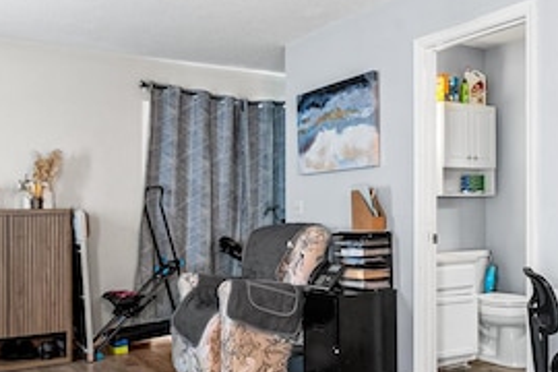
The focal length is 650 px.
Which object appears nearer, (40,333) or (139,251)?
(40,333)

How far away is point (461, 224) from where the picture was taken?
4947 millimetres

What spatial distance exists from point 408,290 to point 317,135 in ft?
4.62

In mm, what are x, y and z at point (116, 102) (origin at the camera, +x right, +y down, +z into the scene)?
(-1374, -700, 5683)

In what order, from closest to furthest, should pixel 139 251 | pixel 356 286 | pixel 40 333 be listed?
1. pixel 356 286
2. pixel 40 333
3. pixel 139 251

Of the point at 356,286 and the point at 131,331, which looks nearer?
the point at 356,286

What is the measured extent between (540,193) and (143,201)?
3.57m

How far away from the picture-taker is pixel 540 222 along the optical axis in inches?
123

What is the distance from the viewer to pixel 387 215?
4.17m

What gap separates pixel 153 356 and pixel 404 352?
6.95ft

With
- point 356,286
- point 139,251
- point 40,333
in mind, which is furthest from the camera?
point 139,251

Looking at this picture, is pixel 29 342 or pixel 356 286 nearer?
pixel 356 286

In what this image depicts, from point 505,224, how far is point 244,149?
8.09 feet

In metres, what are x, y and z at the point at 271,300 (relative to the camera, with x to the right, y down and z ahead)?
(-0.04, 0.73, 4.09)

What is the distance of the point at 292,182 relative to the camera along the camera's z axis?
5177mm

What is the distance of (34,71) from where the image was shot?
5370 mm

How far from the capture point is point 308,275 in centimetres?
426

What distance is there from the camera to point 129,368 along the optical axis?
4710 mm

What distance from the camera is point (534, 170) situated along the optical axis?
3157 millimetres

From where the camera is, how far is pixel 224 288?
4.09 m

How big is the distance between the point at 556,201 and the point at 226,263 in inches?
139

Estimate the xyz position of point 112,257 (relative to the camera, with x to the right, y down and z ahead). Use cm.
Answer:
(-141, 62, 559)

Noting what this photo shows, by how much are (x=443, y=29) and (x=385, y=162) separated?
89 cm
